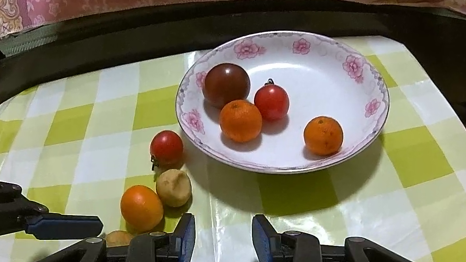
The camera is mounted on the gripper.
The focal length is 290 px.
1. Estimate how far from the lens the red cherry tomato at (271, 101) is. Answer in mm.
approx. 236mm
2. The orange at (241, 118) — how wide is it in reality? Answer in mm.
approx. 33mm
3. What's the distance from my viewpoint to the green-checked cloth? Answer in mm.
approx. 190mm
